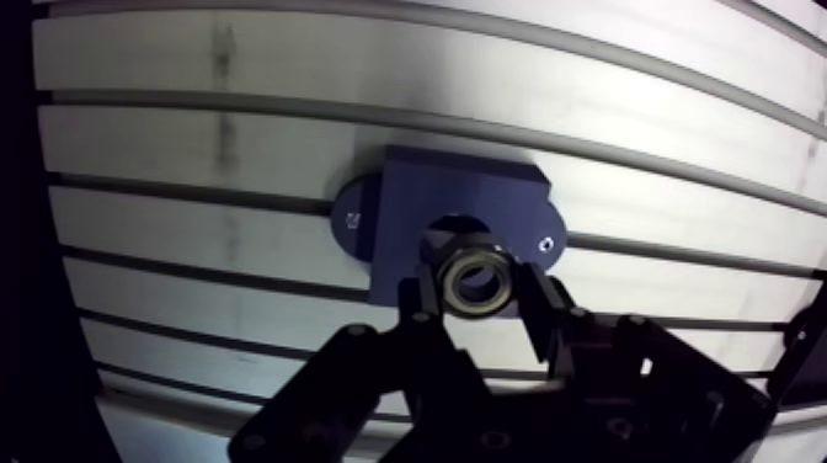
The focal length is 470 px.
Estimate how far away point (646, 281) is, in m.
0.253
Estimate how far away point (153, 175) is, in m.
0.227
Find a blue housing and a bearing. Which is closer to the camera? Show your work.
Blue housing: pixel (406, 209), depth ≈ 20.8 cm
Bearing: pixel (478, 282), depth ≈ 18.7 cm
Comparison: 18.7 < 20.8
Closer to the camera: bearing
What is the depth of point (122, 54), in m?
0.196
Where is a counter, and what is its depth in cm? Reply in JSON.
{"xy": [185, 148], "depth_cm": 22.0}
